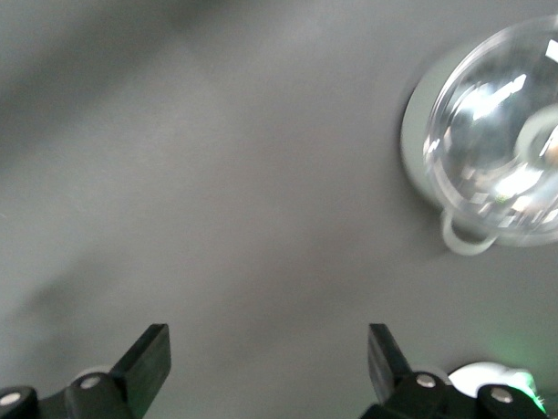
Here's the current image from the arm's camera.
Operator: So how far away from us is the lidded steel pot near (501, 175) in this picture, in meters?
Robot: 0.467 meters.
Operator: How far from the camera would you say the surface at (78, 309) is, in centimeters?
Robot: 66.9 centimeters.
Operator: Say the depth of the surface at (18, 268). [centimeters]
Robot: 65.6 centimeters.
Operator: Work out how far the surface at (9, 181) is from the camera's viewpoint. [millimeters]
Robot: 609 millimeters.
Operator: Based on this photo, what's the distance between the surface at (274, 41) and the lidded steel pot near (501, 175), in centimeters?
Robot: 36.5 centimeters.
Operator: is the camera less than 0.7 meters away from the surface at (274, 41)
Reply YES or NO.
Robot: YES.
